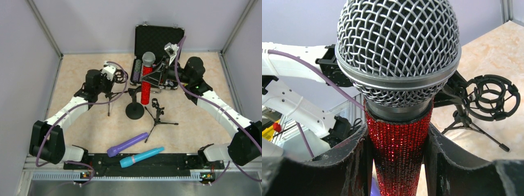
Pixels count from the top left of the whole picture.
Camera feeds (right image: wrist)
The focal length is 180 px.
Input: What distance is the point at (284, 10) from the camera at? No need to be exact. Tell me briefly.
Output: Its depth is about 61 cm.
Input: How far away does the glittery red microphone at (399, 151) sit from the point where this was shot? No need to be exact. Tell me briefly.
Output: Somewhere near 10 cm.
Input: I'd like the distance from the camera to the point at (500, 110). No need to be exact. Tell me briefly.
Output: The depth is 33 cm.
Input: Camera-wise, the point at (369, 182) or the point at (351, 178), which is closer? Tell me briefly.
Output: Closer: the point at (351, 178)
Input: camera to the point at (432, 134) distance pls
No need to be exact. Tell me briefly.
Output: Roughly 11 cm.
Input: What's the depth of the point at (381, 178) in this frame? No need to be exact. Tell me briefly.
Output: The camera is 13 cm from the point at (381, 178).
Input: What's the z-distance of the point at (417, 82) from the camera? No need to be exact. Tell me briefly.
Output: That's 7 cm.
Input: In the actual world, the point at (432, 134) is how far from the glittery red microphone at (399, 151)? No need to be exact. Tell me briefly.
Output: Around 2 cm.
